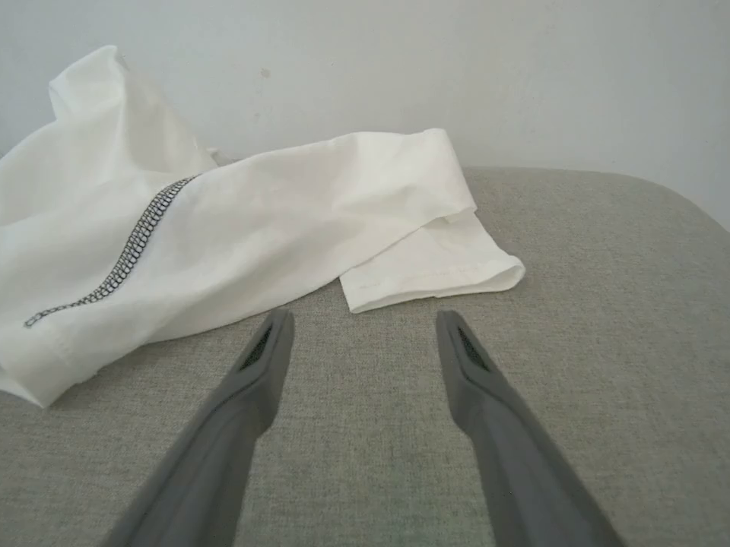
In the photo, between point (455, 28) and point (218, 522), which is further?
point (455, 28)

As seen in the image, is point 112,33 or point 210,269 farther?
point 112,33

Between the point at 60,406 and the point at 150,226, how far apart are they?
0.282 feet

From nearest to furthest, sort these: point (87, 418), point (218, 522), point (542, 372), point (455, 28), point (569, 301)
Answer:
point (218, 522)
point (87, 418)
point (542, 372)
point (569, 301)
point (455, 28)

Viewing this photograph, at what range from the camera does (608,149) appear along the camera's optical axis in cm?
44.8

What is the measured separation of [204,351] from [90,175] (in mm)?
117

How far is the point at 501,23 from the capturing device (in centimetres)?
36.2

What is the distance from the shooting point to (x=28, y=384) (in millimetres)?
135

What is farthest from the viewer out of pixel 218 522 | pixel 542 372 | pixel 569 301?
pixel 569 301

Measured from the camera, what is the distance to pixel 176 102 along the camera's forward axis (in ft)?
1.398

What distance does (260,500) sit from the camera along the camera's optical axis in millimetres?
134

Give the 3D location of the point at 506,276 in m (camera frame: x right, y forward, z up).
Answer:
(0.080, 0.214, -0.002)

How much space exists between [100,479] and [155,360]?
51 millimetres

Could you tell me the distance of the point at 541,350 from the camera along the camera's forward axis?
18.7cm

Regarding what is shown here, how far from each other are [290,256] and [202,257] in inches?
1.70

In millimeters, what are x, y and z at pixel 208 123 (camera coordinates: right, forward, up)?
(-187, 442, 179)

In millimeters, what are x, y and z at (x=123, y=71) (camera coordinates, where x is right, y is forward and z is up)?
(-142, 214, 119)

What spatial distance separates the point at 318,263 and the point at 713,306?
0.241 meters

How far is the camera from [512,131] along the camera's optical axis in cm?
43.7

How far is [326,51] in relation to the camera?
38.5 cm

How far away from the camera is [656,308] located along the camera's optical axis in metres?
0.215

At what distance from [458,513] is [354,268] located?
0.126 m

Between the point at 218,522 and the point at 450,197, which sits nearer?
the point at 218,522
